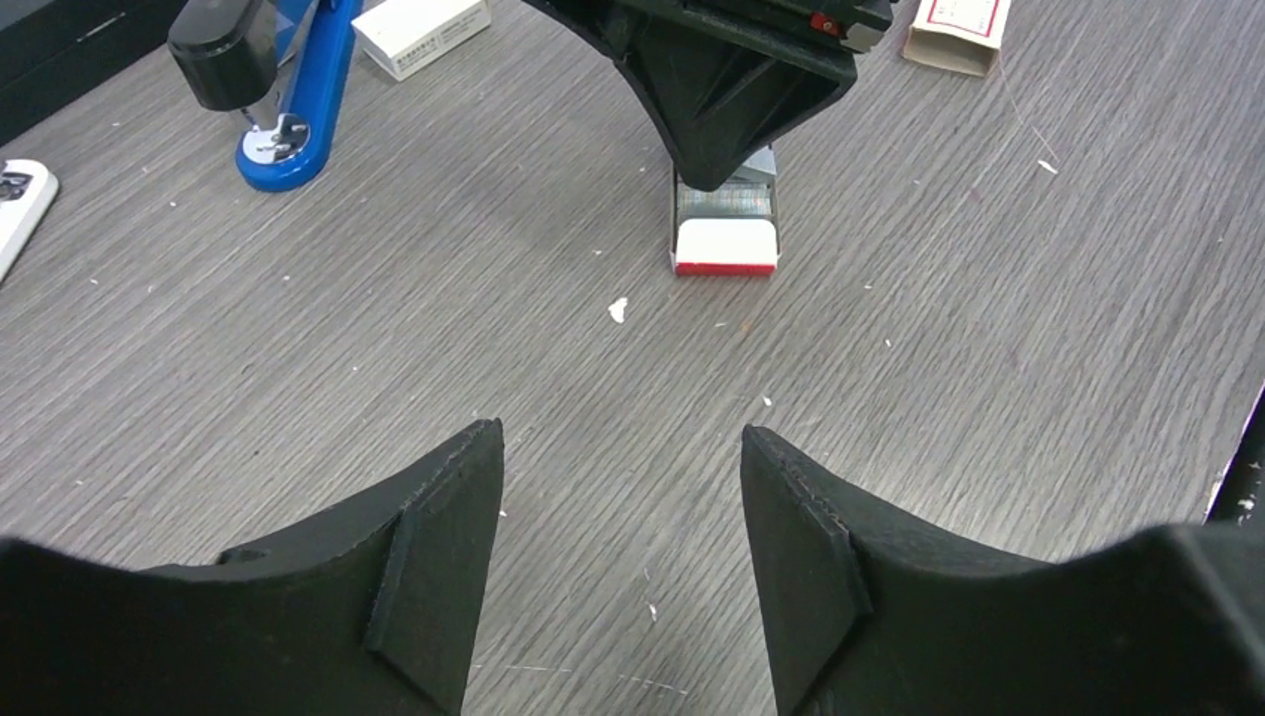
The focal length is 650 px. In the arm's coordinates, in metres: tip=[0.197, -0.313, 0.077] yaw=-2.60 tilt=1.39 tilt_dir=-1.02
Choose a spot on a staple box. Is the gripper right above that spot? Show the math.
Staple box: pixel (410, 30)
Where the gripper would land: (632, 516)
Error right in the image ~ -0.098 m
Error up in the image ~ 0.213 m
Image right, in the arm's axes = (cos(yaw), sin(yaw)) = (cos(-2.60), sin(-2.60)) = (-0.857, -0.516)
Image up, in the arm's axes = (-sin(yaw), cos(yaw)) = (0.516, -0.857)
Move = error right * image right + error up * image up = -0.098 * (-0.857, -0.516) + 0.213 * (0.516, -0.857) = (0.194, -0.132) m
Target = tip + move = (0.197, -0.313) + (0.194, -0.132) = (0.391, -0.445) m
Distance to move = sqrt(0.194**2 + (-0.132)**2) = 0.235 m
Lined up (within 0.02 m)? 0.235 >= 0.02, so no
